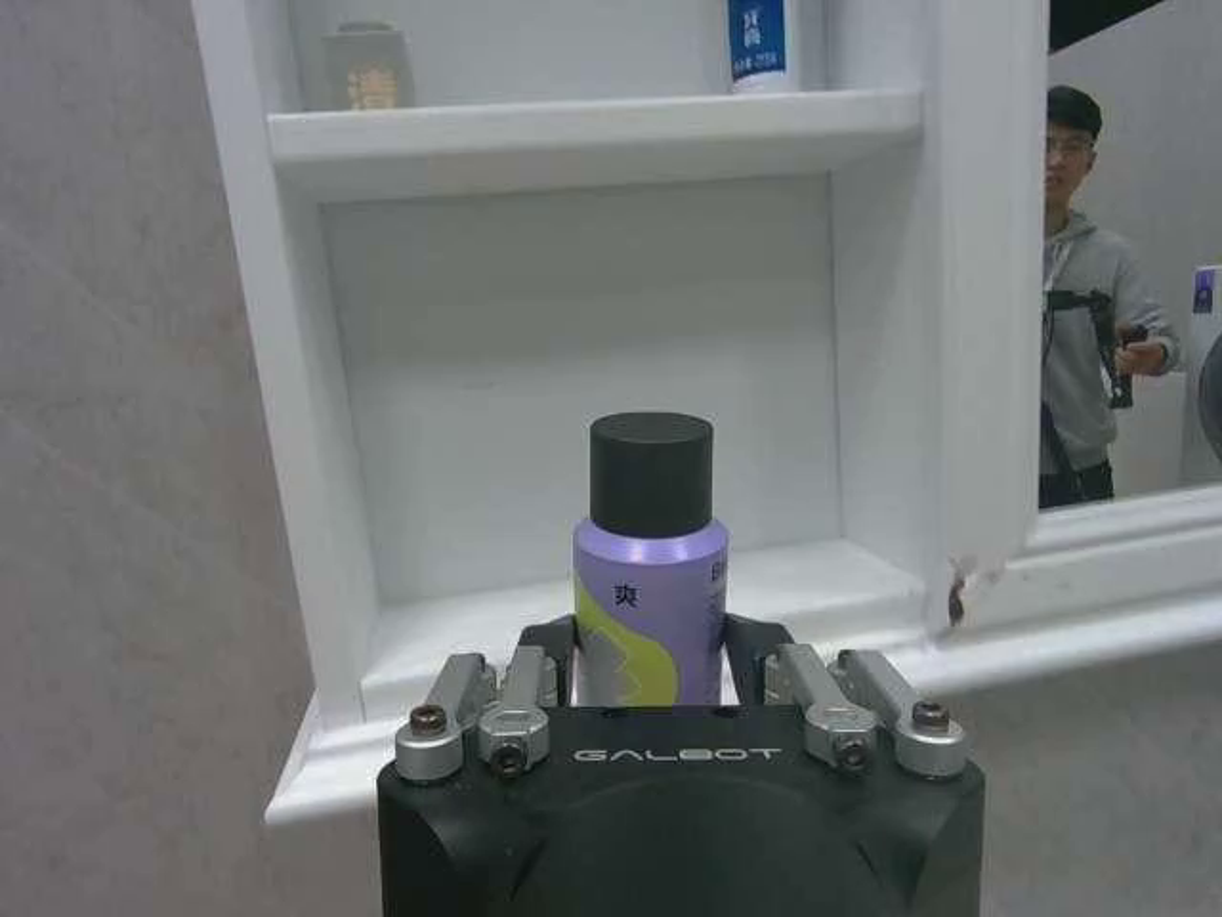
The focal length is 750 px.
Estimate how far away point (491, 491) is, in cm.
40.3
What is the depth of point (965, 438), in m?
0.327
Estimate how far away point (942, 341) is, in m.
0.319
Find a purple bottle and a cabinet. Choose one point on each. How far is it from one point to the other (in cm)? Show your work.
Purple bottle: at (650, 575), depth ≈ 19.6 cm
Cabinet: at (594, 134), depth ≈ 29.3 cm
Offset across the image ≈ 16.0 cm
Depth offset = 29.3 − 19.6 = 9.7 cm
Distance = √(offset across the image² + depth offset²) = √(16.0² + 9.7²) = 18.7 cm
